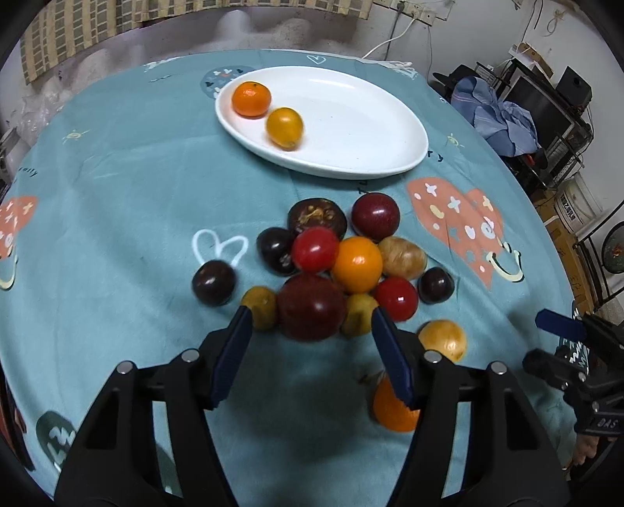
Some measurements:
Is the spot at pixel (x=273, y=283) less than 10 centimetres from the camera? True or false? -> false
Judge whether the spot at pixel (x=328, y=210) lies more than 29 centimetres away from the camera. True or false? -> false
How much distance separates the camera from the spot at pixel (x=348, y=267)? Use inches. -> Maybe 5.9 inches.
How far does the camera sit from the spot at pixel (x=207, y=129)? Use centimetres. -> Around 22.6 centimetres.
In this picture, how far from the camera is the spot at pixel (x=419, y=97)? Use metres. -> 0.371 metres or so.
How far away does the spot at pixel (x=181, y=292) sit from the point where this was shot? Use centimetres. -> About 14.5 centimetres.
